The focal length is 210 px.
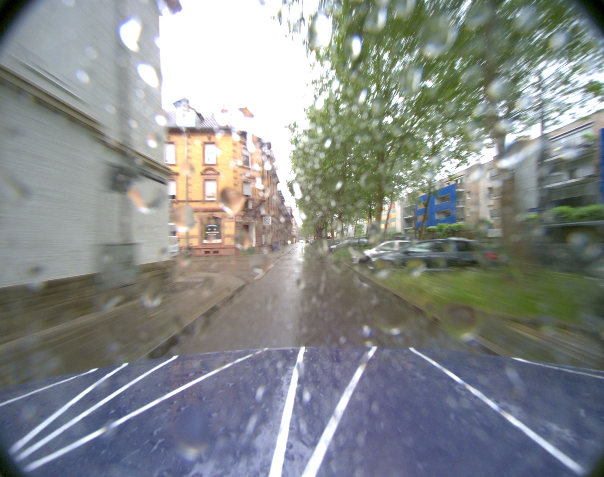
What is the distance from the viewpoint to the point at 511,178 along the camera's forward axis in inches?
1040

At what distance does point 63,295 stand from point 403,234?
5983 centimetres

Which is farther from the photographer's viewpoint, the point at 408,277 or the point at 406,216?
the point at 406,216

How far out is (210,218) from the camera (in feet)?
62.6

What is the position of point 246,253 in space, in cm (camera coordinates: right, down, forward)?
(-534, 118, 1984)

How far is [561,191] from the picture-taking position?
2133 cm

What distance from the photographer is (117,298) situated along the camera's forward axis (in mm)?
4615

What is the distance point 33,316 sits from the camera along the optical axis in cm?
323

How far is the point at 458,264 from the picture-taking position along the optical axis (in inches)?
282

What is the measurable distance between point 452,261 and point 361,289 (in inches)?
129

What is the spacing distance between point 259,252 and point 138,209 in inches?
608

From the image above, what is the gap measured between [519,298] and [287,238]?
51.8 metres

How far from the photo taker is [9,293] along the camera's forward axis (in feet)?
9.98

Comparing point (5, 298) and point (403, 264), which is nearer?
point (5, 298)

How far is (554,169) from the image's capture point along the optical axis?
76.0 ft

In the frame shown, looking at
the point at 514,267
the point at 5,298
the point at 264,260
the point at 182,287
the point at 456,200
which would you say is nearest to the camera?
the point at 5,298

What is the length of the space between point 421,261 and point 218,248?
54.1ft

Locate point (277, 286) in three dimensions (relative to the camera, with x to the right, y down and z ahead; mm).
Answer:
(-934, 1652, 7739)

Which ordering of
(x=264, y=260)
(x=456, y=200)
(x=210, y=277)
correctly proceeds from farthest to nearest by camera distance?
1. (x=456, y=200)
2. (x=264, y=260)
3. (x=210, y=277)

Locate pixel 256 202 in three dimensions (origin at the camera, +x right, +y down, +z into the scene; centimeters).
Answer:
(-447, -367, 2016)

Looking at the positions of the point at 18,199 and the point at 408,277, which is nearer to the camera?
the point at 18,199

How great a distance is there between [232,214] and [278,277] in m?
12.0

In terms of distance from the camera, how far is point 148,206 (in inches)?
245
